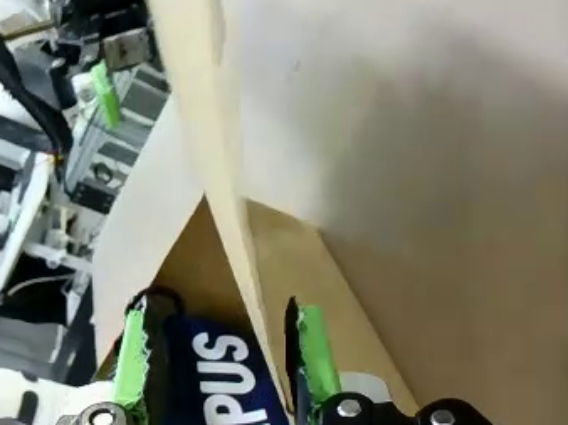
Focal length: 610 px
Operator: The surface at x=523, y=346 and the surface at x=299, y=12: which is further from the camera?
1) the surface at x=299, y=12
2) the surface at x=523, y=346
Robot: 1) the surface at x=299, y=12
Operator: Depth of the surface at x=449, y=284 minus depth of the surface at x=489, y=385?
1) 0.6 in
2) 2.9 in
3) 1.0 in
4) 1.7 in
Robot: 4) 1.7 in
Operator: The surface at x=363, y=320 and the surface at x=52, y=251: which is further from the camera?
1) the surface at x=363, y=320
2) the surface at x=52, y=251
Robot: 2) the surface at x=52, y=251
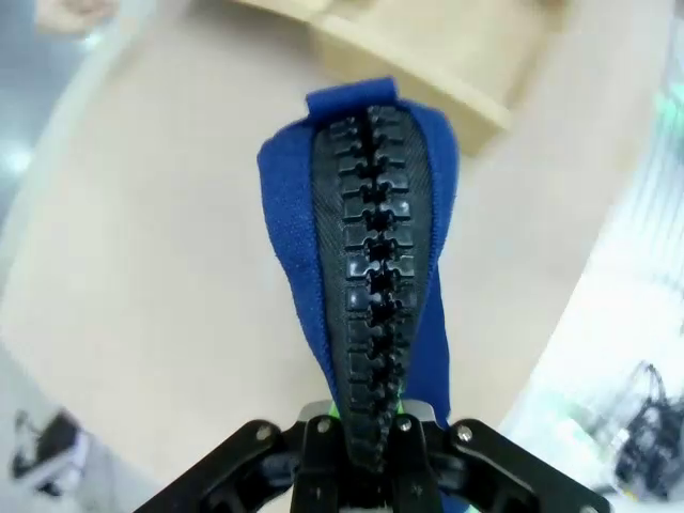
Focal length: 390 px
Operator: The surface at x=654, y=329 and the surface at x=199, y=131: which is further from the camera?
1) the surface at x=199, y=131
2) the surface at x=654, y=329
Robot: 2) the surface at x=654, y=329
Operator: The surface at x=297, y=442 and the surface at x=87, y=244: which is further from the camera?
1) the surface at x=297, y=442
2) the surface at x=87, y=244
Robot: 2) the surface at x=87, y=244
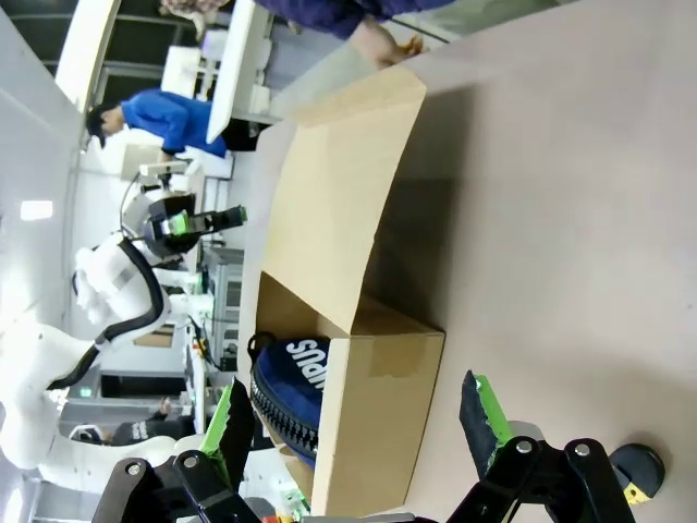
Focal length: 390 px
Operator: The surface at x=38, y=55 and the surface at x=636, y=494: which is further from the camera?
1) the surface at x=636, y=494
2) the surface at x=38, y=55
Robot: 2) the surface at x=38, y=55
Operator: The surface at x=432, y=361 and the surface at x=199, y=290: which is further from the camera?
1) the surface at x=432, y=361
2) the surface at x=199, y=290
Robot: 2) the surface at x=199, y=290
